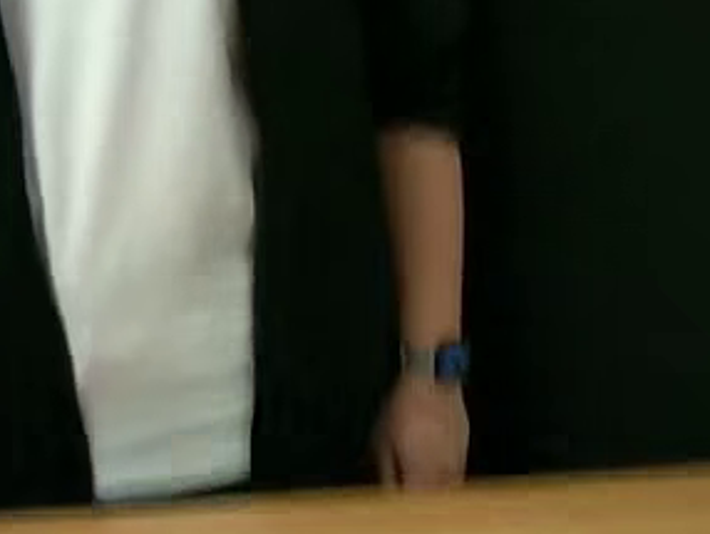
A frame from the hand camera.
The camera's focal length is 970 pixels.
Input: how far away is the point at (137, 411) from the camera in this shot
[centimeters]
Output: Approx. 70.4 centimetres.
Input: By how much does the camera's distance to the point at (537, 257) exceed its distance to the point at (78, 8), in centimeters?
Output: Approx. 25.9 centimetres.
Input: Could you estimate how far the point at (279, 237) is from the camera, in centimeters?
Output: Approx. 68.2 centimetres.
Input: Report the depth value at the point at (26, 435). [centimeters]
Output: Approx. 71.4 centimetres.
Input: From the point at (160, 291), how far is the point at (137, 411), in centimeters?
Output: Approx. 9.2 centimetres.
